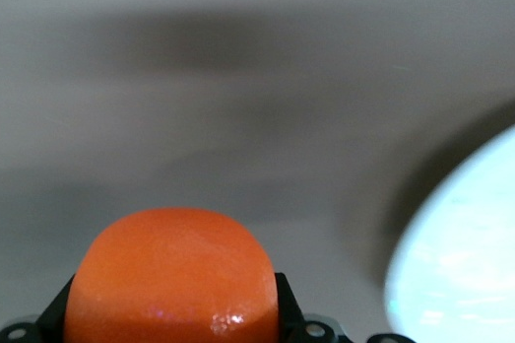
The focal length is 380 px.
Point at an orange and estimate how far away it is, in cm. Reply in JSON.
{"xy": [172, 297], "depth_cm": 11.1}
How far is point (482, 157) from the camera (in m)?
0.227
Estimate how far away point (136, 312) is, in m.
0.110
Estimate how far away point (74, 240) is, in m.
0.241
